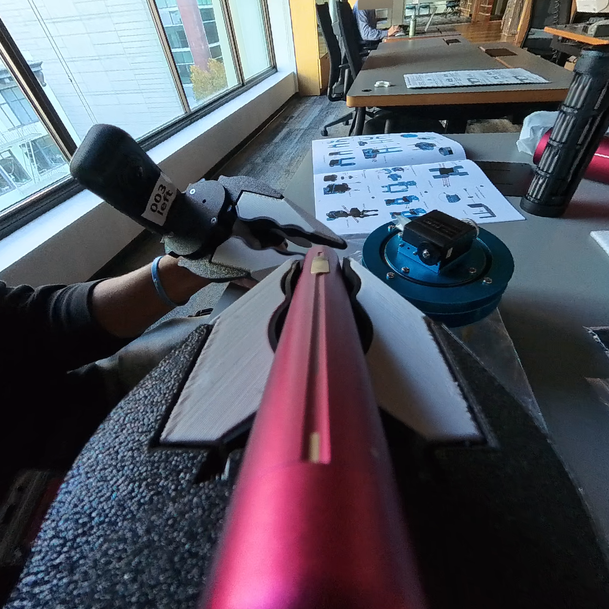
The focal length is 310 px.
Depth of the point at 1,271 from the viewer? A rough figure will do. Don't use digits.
one hundred twenty-six centimetres

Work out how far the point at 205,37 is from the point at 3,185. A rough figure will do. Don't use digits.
two hundred twenty-nine centimetres

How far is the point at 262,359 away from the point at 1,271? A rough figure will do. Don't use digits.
one hundred sixty-five centimetres

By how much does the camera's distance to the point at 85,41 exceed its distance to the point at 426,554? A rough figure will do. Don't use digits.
one hundred seventy-two centimetres

